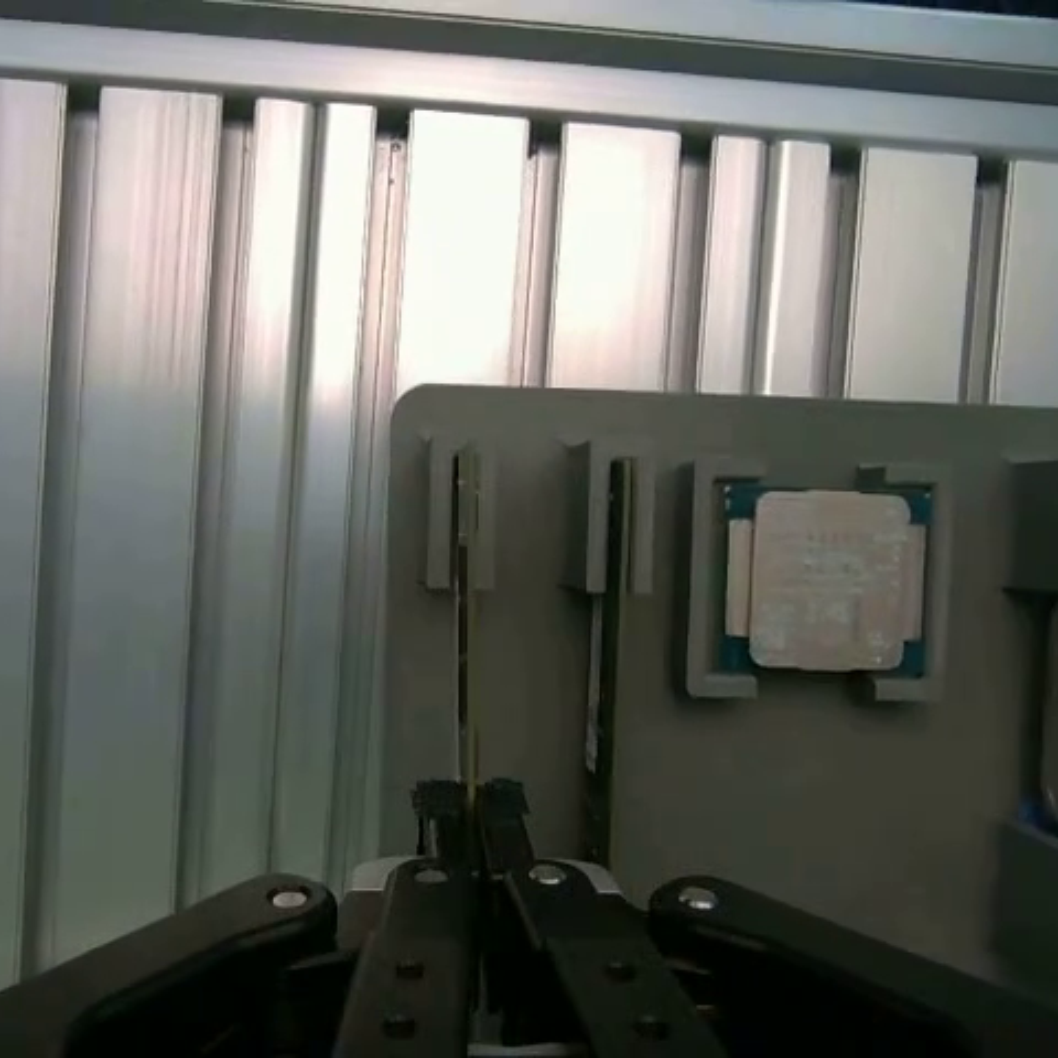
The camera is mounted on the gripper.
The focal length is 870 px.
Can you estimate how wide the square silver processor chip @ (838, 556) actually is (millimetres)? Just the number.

47

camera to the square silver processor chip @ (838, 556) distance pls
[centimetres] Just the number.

20.8

